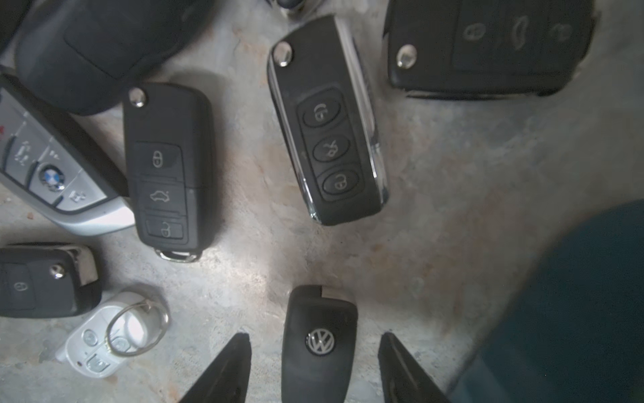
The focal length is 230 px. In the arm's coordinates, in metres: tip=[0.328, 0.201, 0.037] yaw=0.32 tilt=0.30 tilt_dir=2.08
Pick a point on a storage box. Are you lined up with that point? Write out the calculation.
Storage box: pixel (574, 296)
Spot straight below the gripper: (314, 331)
Offset right in the image ≈ 0.103 m
Offset up in the image ≈ 0.022 m
Image right, in the arm's axes = (cos(yaw), sin(yaw)) = (cos(0.32), sin(0.32)) = (0.949, 0.315)
Image up, in the arm's axes = (-sin(yaw), cos(yaw)) = (-0.315, 0.949)
Move = offset right · image right + offset up · image up = 0.103 · (0.949, 0.315) + 0.022 · (-0.315, 0.949) = (0.091, 0.053) m
Target = tip + move = (0.328, 0.201) + (0.091, 0.053) = (0.419, 0.254) m
Length of the move = √(0.091² + 0.053²) = 0.105 m
Lined up (within 0.02 m)? 0.105 ≥ 0.02, so no
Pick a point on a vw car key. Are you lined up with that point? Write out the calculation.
Vw car key: pixel (319, 366)
Spot straight below the gripper: (314, 331)
Offset right in the image ≈ 0.003 m
Offset up in the image ≈ -0.017 m
Image right, in the arm's axes = (cos(yaw), sin(yaw)) = (cos(0.32), sin(0.32)) = (0.949, 0.315)
Image up, in the arm's axes = (-sin(yaw), cos(yaw)) = (-0.315, 0.949)
Move = offset right · image right + offset up · image up = 0.003 · (0.949, 0.315) + (-0.017) · (-0.315, 0.949) = (0.008, -0.015) m
Target = tip + move = (0.328, 0.201) + (0.008, -0.015) = (0.336, 0.186) m
Length of the move = √(0.008² + (-0.015)²) = 0.017 m
Lined up (within 0.02 m)? 0.017 < 0.02, so yes
